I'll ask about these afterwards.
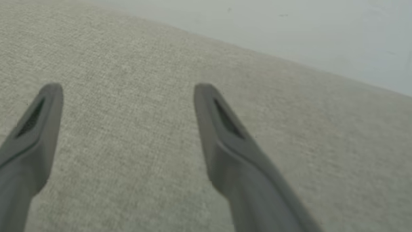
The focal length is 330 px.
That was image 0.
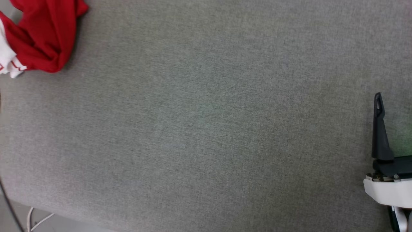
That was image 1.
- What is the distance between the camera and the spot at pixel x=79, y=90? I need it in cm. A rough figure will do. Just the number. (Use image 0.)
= 18
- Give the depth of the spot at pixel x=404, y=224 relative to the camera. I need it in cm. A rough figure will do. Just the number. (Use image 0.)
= 17
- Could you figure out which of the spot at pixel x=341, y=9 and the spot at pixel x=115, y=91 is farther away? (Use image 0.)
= spot at pixel x=341, y=9
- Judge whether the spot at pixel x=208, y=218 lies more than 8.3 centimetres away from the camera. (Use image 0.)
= Yes
